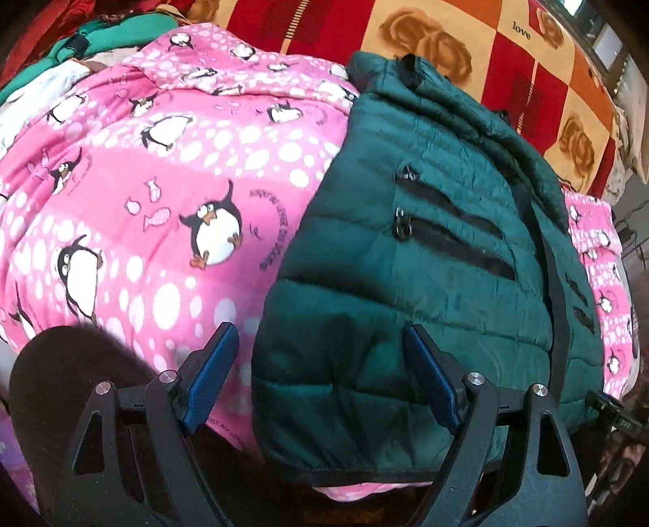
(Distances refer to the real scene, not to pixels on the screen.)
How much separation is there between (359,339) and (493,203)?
7.62 inches

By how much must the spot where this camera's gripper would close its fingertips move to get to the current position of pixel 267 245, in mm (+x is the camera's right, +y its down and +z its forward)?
(-30, -46, 6)

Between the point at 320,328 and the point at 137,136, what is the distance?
0.222 meters

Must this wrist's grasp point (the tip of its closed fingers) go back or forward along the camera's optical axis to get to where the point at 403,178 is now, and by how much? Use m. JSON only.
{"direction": "forward", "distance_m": 0.031}

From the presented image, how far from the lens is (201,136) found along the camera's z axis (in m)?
0.172

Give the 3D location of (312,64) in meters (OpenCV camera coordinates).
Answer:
(-0.014, -0.320, 0.303)

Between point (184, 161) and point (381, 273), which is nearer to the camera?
point (381, 273)

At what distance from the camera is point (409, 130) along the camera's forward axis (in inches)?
8.18

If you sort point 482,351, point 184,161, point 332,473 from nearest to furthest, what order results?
point 332,473 < point 482,351 < point 184,161

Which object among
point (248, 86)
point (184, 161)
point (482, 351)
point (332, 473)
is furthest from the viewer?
point (248, 86)

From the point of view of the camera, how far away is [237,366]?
115 mm

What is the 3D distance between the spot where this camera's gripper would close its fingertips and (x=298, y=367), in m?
0.036

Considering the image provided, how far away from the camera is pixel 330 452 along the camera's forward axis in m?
0.087

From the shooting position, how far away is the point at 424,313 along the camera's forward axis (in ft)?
0.387

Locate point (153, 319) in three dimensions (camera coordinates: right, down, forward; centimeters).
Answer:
(-9.5, 3.1, 11.7)

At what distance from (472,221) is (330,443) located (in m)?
0.178

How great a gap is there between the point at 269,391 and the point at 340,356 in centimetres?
3.3

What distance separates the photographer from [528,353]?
0.394 ft

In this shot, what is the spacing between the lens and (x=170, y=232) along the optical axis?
0.440ft

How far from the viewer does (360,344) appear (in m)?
0.105

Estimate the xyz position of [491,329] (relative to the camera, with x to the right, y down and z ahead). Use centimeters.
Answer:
(10.2, 3.9, 12.2)

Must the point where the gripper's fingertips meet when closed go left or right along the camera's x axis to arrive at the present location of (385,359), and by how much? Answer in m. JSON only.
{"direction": "right", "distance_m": 0.029}

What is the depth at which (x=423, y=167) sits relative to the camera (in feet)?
0.587

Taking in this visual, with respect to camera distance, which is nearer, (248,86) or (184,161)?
(184,161)

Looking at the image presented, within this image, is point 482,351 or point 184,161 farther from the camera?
point 184,161

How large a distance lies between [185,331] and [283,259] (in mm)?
67

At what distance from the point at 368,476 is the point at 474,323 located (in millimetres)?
101
